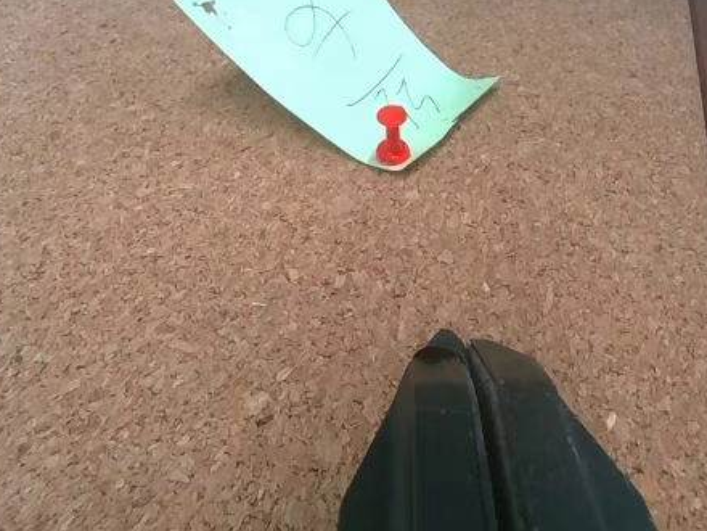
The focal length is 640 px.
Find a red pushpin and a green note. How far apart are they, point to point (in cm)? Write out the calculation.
Red pushpin: at (394, 152), depth ≈ 15.3 cm
Green note: at (298, 15), depth ≈ 16.8 cm
Gap across the image ≈ 4.8 cm
Depth gap = 16.8 - 15.3 = 1.5 cm
Distance = √(gap across the image² + depth gap²) = √(4.8² + 1.5²) = 5.0 cm
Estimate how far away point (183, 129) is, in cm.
16.5
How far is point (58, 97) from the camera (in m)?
0.176
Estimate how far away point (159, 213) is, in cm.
14.1
